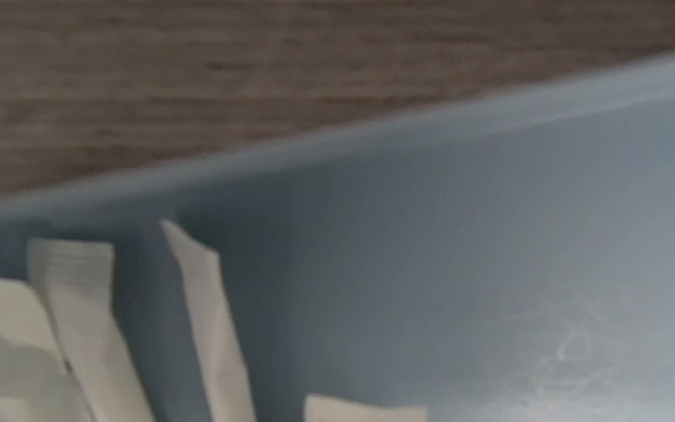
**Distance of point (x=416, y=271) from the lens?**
Approximately 7.3cm.

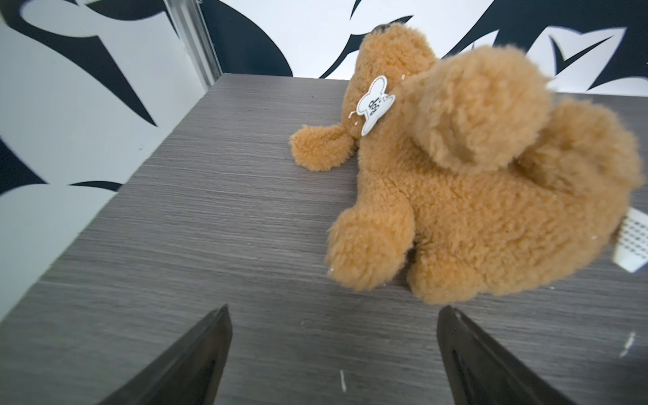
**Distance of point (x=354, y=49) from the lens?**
Approximately 40.2cm.

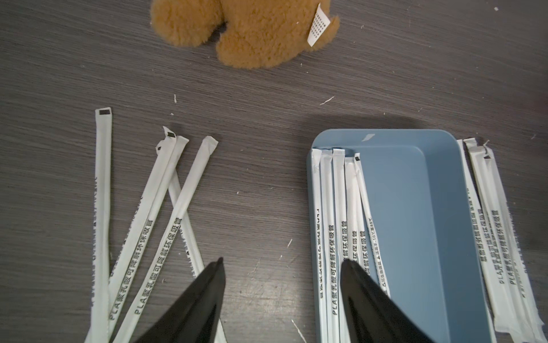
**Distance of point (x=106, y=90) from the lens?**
Approximately 21.3cm.

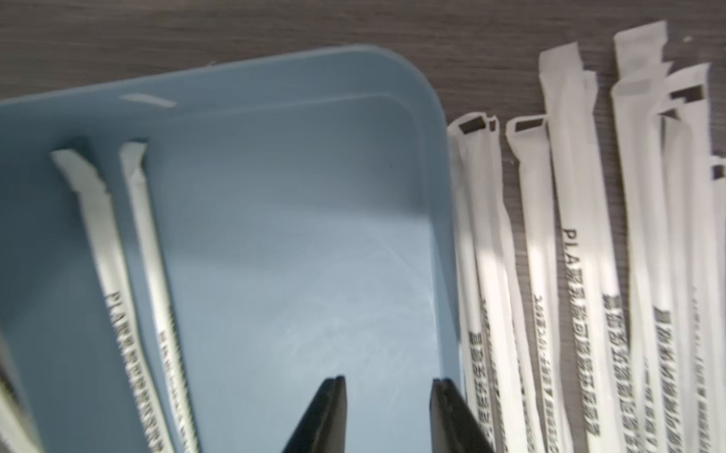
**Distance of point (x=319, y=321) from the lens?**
Approximately 16.4cm.

